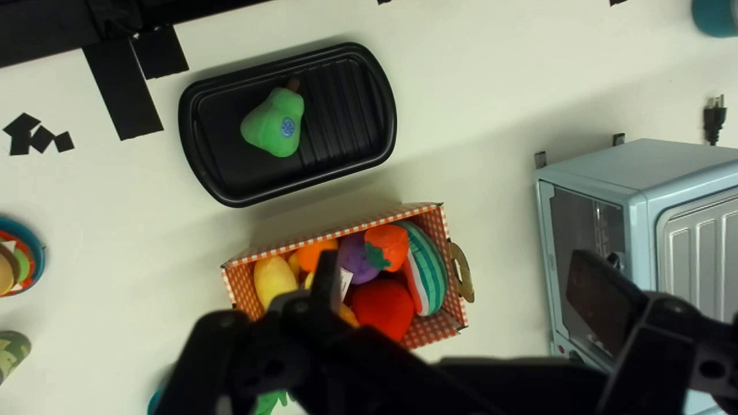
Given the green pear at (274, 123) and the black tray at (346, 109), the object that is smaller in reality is the green pear.
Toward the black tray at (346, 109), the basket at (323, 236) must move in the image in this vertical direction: up.
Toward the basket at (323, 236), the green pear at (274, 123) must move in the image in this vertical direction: down.
